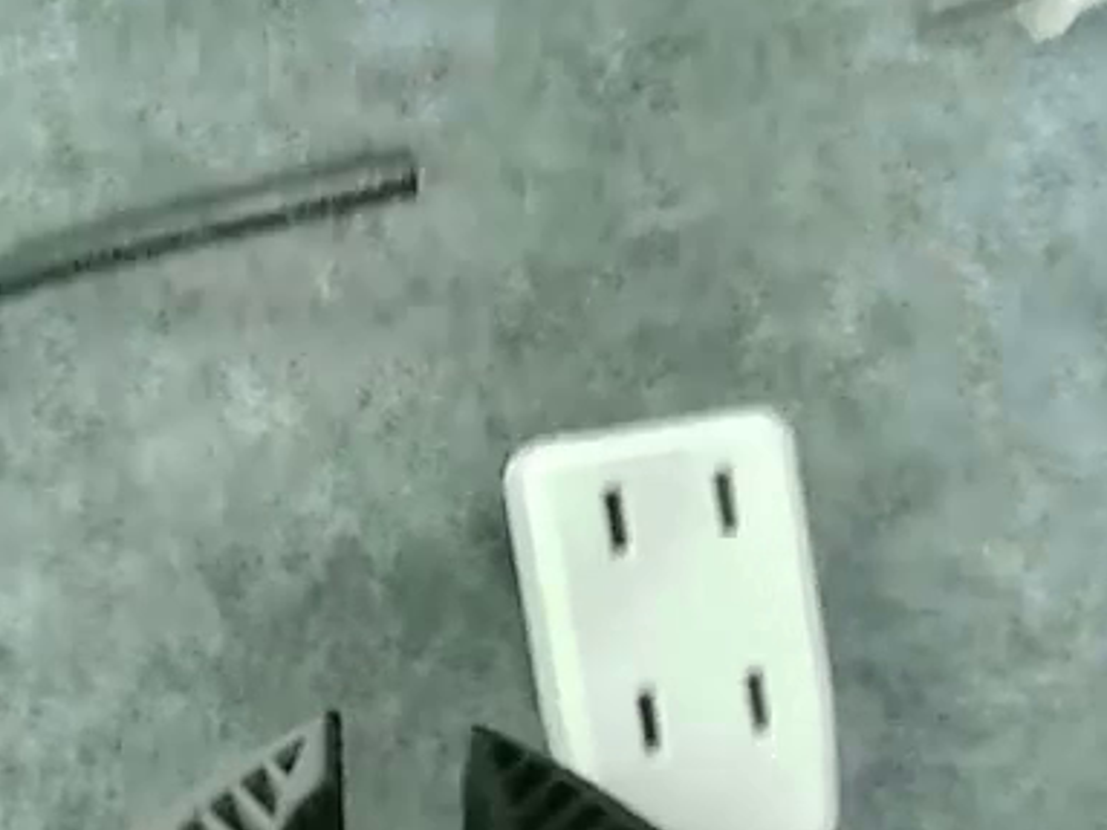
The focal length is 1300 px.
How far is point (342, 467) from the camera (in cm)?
15.9
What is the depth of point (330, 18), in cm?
16.6
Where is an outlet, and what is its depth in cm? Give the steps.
Position in the image: (663, 565)
Edges: (535, 681), (821, 639)
Size in pixels = √((821 − 535)² + (681 − 639)²) = 289 px
Physical size ≈ 3.1 cm
Distance from the camera = focal length × physical size / size in pixels = 1300 × 3.1 / 289 = 13.9 cm
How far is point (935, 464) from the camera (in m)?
0.166
